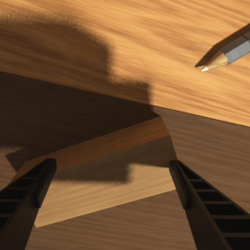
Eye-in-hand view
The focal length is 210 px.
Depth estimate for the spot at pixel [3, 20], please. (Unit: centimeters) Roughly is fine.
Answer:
11
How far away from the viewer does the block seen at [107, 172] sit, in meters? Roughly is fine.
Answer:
0.12
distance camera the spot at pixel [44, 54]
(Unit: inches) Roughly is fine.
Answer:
5
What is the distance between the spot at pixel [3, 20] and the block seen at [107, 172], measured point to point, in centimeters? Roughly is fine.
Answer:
10
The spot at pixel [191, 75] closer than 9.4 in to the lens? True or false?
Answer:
True.
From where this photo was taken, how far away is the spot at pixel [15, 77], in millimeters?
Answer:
122
